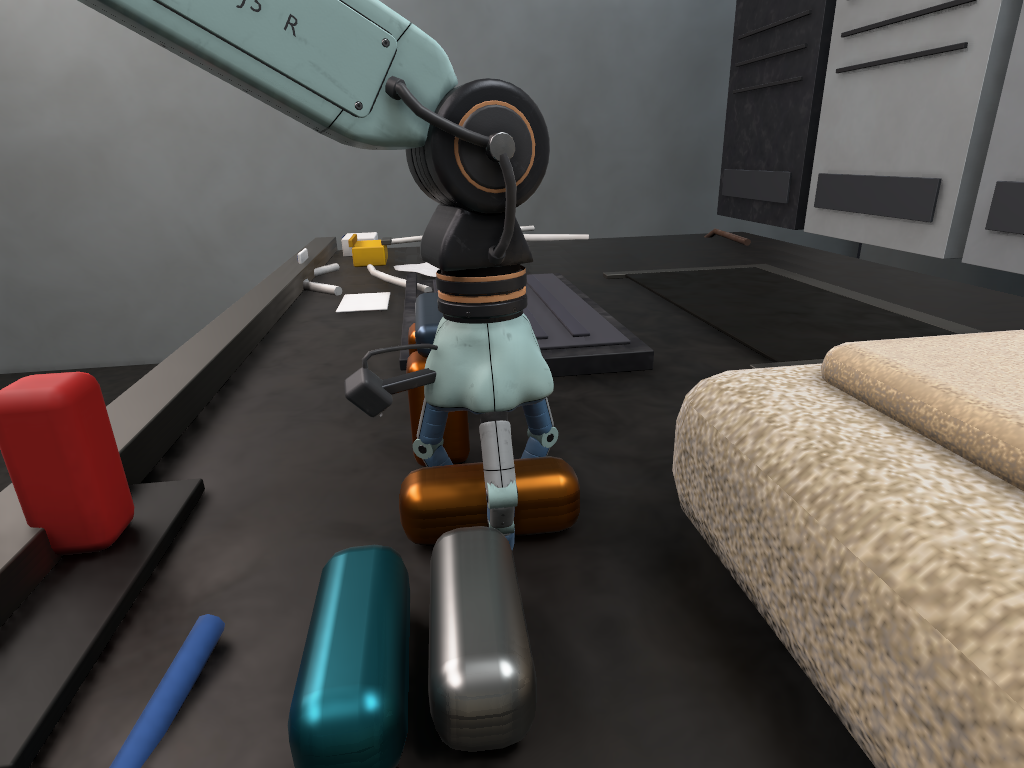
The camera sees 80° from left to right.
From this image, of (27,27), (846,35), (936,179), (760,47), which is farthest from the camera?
(27,27)

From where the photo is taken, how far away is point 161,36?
0.283m

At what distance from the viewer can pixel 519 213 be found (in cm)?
323.0

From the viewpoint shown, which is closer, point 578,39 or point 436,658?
point 436,658

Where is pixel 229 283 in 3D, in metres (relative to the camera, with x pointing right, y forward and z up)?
(-1.463, 3.140, 0.520)

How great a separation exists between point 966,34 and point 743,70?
0.991m

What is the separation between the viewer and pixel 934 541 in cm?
23.4

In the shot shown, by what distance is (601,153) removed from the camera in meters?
3.184

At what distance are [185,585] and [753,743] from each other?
0.348 metres

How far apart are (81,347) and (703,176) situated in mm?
3412

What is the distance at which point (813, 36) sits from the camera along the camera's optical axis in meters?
1.832

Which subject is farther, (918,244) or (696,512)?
(918,244)

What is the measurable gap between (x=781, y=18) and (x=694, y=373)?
6.001 ft

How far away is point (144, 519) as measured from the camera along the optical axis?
45.1 centimetres

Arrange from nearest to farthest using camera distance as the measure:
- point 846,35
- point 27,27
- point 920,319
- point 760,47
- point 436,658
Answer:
point 436,658
point 920,319
point 846,35
point 760,47
point 27,27

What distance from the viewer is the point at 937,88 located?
1.414 meters

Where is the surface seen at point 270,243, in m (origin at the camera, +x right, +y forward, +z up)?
(-1.235, 3.101, 0.719)

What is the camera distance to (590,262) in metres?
1.515

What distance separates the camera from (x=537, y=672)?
12.76 inches

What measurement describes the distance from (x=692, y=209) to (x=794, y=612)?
336.5cm

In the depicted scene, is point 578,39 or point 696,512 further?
point 578,39

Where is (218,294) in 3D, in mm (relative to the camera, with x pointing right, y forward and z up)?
(-1525, 3151, 465)

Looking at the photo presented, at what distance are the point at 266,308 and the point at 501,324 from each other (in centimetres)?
71.1
